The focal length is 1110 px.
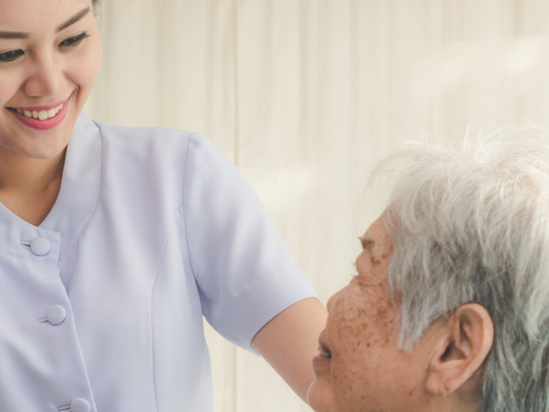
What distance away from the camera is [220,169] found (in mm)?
1491

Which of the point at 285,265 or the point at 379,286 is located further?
the point at 285,265

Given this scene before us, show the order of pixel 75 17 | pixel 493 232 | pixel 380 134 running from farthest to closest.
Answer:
pixel 380 134, pixel 75 17, pixel 493 232

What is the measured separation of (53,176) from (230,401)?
213cm

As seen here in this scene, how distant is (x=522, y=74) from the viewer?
327cm

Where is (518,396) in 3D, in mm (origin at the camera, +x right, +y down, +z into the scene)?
(228, 179, 1054)

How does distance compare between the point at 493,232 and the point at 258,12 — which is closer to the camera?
the point at 493,232

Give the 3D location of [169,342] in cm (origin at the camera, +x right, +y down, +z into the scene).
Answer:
(-13, 17, 140)

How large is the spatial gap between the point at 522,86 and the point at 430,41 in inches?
12.0

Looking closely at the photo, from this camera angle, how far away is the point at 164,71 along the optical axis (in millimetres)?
3597

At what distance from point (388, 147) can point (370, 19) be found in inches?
15.5

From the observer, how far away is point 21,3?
1.25 meters

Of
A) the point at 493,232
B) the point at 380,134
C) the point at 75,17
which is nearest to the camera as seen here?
the point at 493,232

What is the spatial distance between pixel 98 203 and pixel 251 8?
216 centimetres

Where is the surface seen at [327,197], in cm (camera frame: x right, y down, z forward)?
(16, -3, 342)

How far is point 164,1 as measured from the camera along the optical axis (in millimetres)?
3612

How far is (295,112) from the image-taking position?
136 inches

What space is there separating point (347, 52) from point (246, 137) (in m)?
0.41

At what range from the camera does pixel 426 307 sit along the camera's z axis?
1084mm

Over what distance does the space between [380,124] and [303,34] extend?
37cm

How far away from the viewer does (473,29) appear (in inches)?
131

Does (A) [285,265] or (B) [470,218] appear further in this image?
(A) [285,265]

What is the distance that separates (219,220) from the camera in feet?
4.78
